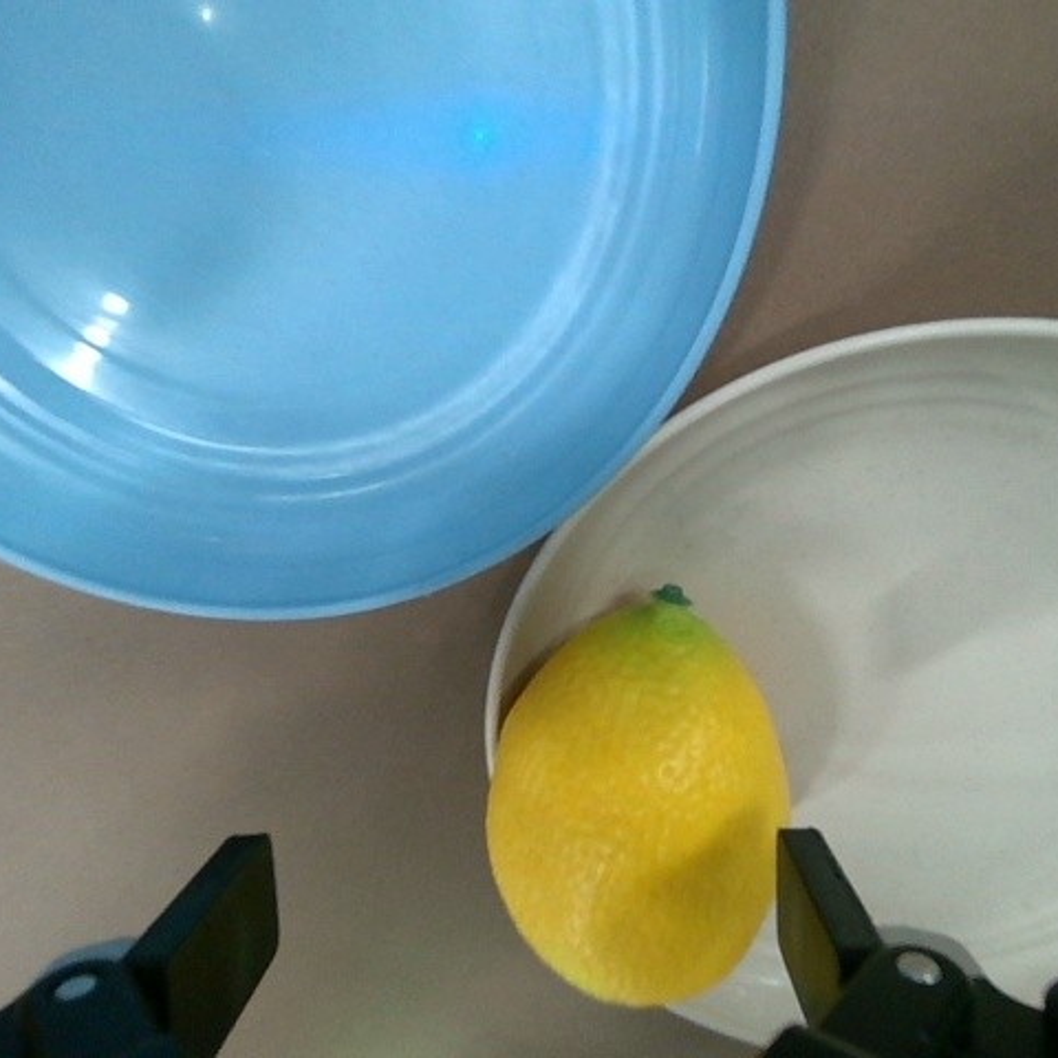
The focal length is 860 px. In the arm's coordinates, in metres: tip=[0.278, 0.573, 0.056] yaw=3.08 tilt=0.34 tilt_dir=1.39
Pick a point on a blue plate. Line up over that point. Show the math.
Blue plate: pixel (314, 289)
Spot straight below the gripper: (532, 813)
Offset right in the picture ≈ -0.042 m
Offset up in the picture ≈ 0.096 m
Picture right, in the arm's axes = (cos(yaw), sin(yaw)) = (cos(3.08), sin(3.08)) = (-0.998, 0.062)
Picture up, in the arm's axes = (-sin(yaw), cos(yaw)) = (-0.062, -0.998)
Move = offset right * picture right + offset up * picture up = -0.042 * (-0.998, 0.062) + 0.096 * (-0.062, -0.998) = (0.036, -0.098) m
New position = tip + move = (0.278, 0.573) + (0.036, -0.098) = (0.314, 0.475) m
Length of the move = sqrt(0.036^2 + (-0.098)^2) = 0.104 m
Lined up before the move (within 0.02 m)? 0.104 >= 0.02, so no
